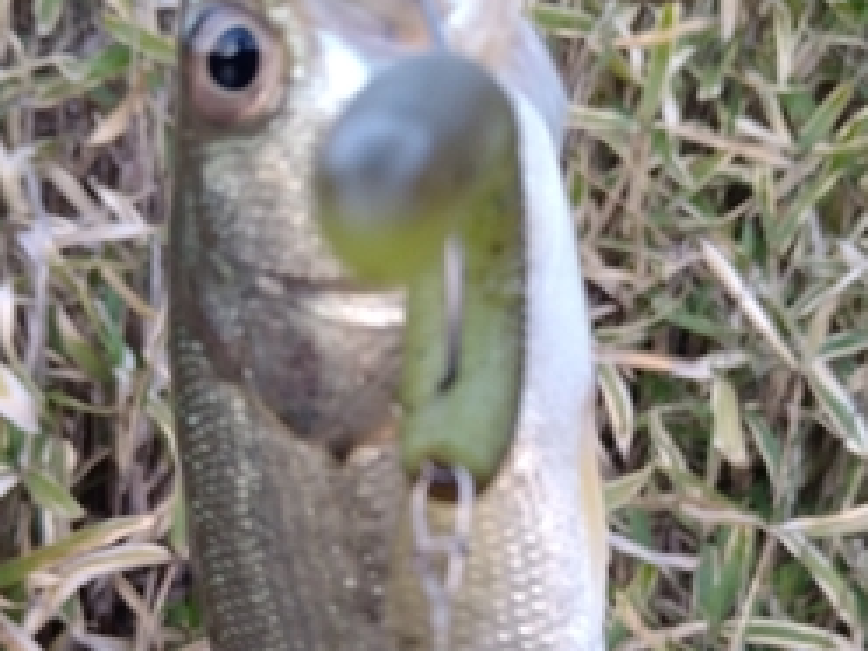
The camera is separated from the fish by 27.8 centimetres.
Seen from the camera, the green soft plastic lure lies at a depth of 24.3 centimetres.
